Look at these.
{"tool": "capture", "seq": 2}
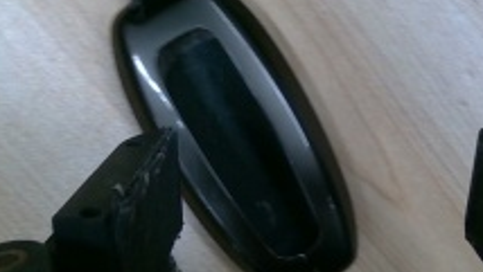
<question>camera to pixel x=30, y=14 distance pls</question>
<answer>approximately 13.7cm</answer>
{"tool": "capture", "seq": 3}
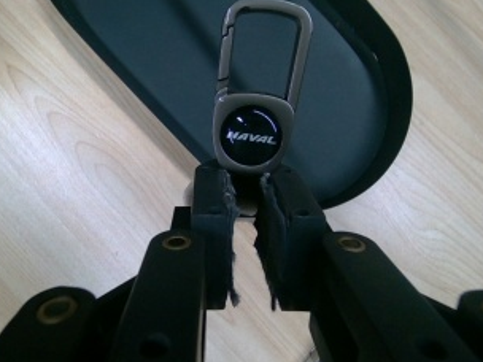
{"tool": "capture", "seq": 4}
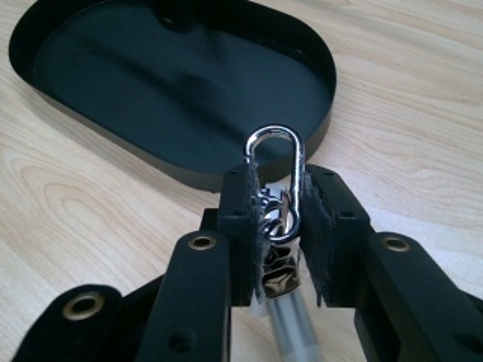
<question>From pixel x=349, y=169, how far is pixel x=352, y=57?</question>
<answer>approximately 10.7cm</answer>
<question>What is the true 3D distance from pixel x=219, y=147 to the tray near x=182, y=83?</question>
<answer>approximately 7.4cm</answer>
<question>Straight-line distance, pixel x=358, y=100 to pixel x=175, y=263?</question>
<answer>approximately 22.6cm</answer>
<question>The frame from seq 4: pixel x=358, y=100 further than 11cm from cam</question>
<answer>yep</answer>
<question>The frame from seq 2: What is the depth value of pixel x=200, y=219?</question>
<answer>approximately 13.4cm</answer>
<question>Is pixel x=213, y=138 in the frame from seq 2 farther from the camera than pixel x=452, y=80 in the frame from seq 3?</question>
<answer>nope</answer>
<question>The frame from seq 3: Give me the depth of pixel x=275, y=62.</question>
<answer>approximately 25.5cm</answer>
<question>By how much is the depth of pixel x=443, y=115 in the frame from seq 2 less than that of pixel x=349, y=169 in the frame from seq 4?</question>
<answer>8.7cm</answer>
